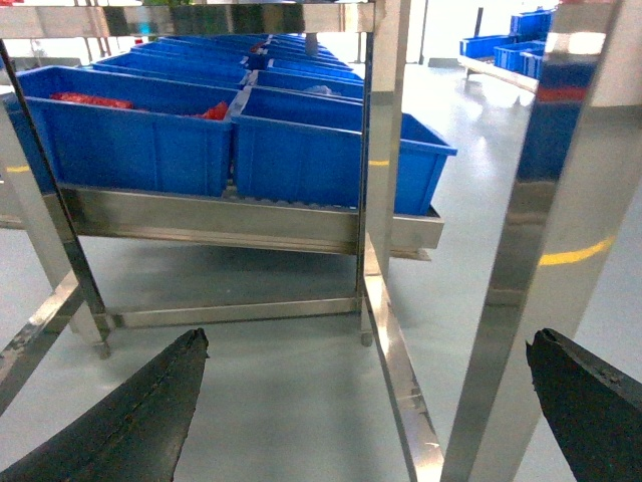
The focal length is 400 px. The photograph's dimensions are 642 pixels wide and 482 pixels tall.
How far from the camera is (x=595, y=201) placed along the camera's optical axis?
18.4 cm

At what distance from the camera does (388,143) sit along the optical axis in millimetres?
672

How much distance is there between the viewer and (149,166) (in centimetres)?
82.1

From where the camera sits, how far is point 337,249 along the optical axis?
915mm

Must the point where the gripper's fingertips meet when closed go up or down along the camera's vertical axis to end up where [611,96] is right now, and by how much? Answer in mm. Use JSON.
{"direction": "up", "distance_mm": 85}

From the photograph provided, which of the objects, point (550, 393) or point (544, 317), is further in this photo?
point (544, 317)

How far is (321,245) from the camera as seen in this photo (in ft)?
2.96

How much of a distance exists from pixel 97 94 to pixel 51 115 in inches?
13.34

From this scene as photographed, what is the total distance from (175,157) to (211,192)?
10.1cm

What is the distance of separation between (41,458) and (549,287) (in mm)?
217

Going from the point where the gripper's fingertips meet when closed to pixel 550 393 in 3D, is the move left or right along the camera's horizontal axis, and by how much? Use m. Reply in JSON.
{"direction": "right", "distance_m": 0.041}

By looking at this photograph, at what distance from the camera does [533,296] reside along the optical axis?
0.692ft

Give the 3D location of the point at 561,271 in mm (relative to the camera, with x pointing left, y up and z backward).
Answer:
(-119, -11, -203)

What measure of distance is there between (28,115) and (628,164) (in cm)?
79.0

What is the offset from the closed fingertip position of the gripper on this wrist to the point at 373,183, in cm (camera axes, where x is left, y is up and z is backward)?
(-7.3, 14.1, -60.3)

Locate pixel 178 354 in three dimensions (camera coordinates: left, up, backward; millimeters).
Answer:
(33, -23, -88)

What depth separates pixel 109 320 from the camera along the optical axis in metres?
0.89

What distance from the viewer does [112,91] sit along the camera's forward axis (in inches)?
41.03

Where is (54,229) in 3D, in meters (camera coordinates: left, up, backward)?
(0.478, 0.037, -0.703)

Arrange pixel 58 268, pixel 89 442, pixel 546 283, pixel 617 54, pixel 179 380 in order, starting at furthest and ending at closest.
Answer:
pixel 58 268 > pixel 546 283 > pixel 617 54 > pixel 179 380 > pixel 89 442

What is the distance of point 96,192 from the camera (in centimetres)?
78.1

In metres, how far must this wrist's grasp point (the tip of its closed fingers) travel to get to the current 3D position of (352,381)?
0.77

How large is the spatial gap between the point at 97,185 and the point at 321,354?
0.59m

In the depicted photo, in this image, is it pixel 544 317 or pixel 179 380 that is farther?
pixel 544 317

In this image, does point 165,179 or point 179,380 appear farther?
point 165,179

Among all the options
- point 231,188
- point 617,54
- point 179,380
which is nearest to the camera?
point 179,380

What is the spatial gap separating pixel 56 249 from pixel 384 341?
606mm
